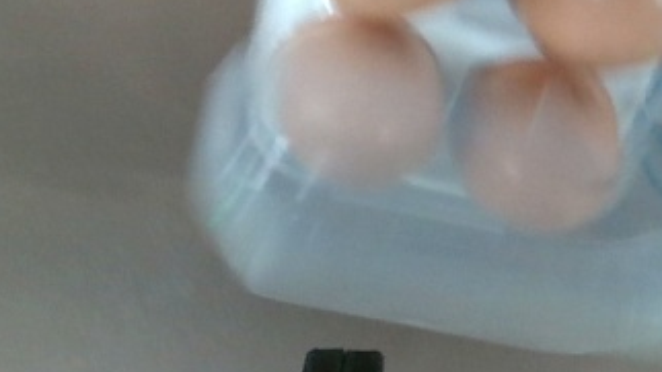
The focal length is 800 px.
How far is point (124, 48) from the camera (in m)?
0.229
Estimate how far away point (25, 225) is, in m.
0.260
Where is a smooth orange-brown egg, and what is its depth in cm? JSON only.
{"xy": [360, 89], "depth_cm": 18.7}
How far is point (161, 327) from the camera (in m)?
0.283
